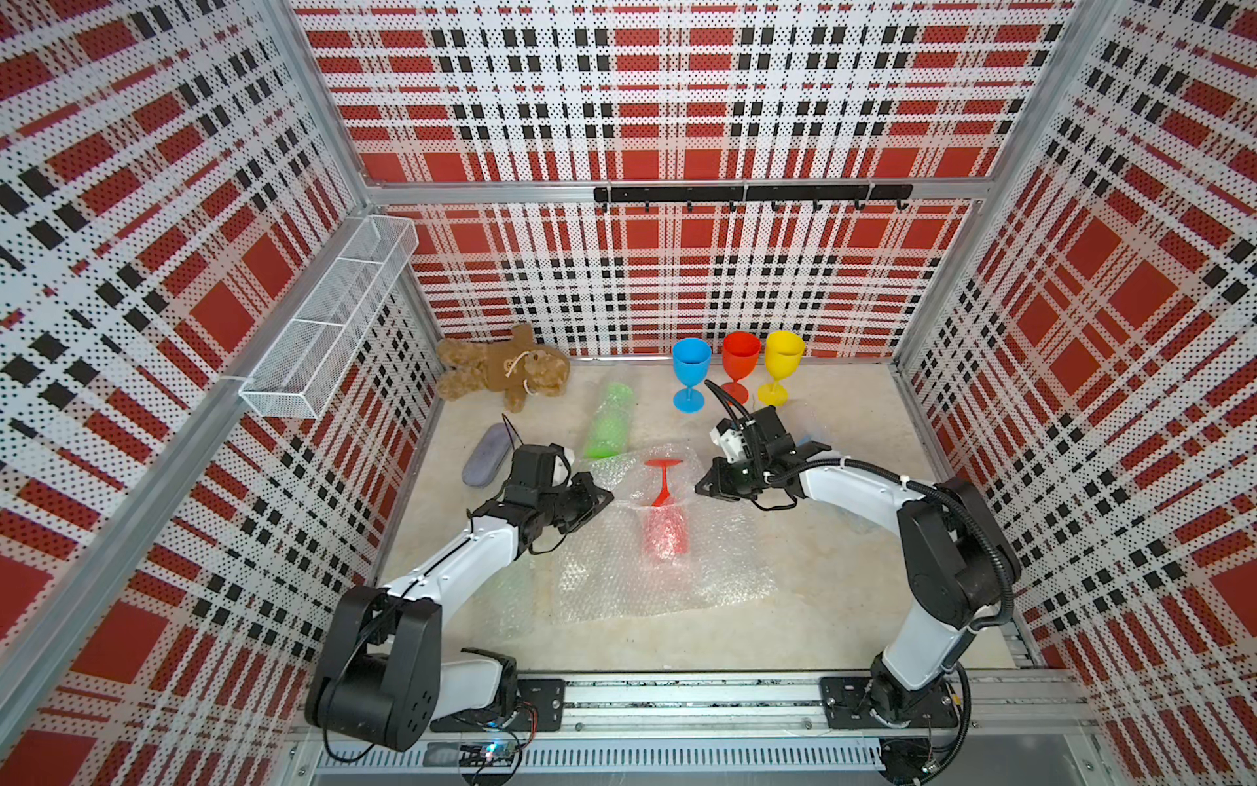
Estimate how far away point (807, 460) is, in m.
0.667
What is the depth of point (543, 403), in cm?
114.7
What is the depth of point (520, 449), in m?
0.711
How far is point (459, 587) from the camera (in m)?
0.508
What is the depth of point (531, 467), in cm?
69.0
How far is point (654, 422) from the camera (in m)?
1.129
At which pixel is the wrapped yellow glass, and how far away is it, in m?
(781, 363), 1.053 m
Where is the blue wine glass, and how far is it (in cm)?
(689, 400), 114.6 cm
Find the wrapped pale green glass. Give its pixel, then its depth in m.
(511, 591), 0.787 m
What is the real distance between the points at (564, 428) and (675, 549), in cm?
42.3
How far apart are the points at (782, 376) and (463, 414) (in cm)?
74.6
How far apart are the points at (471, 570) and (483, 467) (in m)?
0.503
